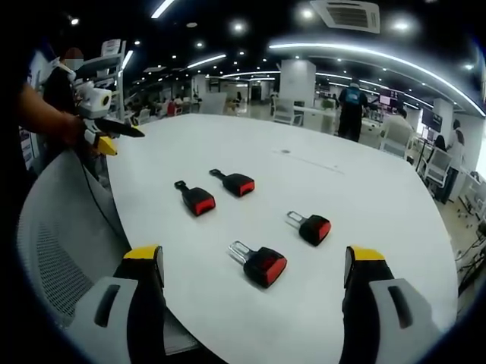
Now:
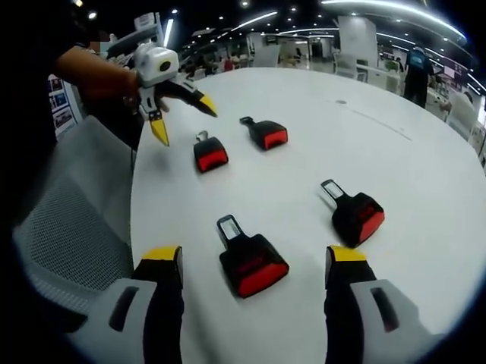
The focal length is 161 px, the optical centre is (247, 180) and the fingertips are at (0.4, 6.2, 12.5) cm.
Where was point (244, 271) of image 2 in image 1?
[265, 267]
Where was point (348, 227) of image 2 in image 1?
[311, 234]
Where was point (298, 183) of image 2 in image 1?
[270, 216]
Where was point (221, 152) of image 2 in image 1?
[210, 199]
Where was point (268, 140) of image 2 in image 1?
[242, 189]
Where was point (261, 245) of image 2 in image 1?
[268, 251]
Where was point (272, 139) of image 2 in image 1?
[245, 188]
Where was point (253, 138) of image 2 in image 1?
[226, 187]
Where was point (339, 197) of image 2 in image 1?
[300, 220]
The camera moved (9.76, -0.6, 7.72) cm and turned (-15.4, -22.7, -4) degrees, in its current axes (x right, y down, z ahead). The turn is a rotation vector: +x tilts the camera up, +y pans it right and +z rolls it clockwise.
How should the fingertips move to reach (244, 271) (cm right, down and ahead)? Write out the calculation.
In image 1: (265, 267)
Lens distortion: noticeable, but triangulation still works here
Without the rotation = (265, 267) rotated by (15.4, 22.7, 4) degrees = (326, 227)
Disparity in x = 326 - 244 = 82 px
Pixels from centre = 326 - 247 = 79 px
Depth = (focal length * move right - pixels from centre * move ahead) / disparity = (161 * 9.76 - 79 * 7.72) / 82 = (1571.36 - 609.88) / 82 = 961.48 / 82 = 11.7 cm
Right of the camera ~ -0.3 cm
Down from the camera ~ 7.5 cm
From the fingertips = (right, down, depth) - fingertips = (-0.3, 7.5, 11.7) - (0.4, 6.2, 12.5) = (-0.7, 1.3, -0.8) cm
If I closed now, would that point be between the fingertips? maybe
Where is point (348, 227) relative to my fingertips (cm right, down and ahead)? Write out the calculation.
In image 1: (311, 234)
Lens distortion: too large to triangulate
Depth ~ 13.3 cm
Right of the camera ~ 10.1 cm
Down from the camera ~ 4.8 cm
From the fingertips = (right, down, depth) - fingertips = (10.1, 4.8, 13.3) - (0.4, 6.2, 12.5) = (9.7, -1.4, 0.8) cm
If I closed now, would that point be between the fingertips? no
